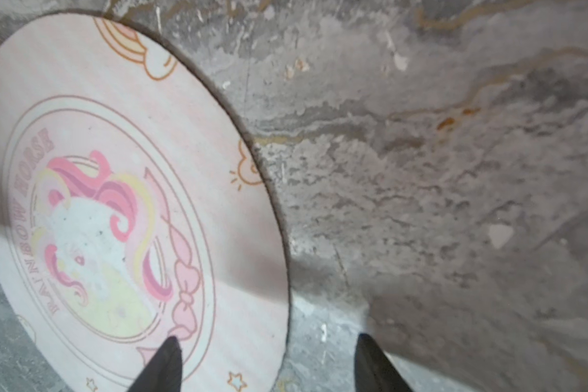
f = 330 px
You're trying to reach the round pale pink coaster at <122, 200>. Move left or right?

Left, I think.

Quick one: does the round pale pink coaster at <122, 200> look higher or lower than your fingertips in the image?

The round pale pink coaster at <122, 200> is higher in the image.

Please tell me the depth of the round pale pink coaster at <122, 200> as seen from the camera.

Depth: 13.3 cm.

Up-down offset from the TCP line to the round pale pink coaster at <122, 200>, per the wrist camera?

Roughly 1.8 cm up.

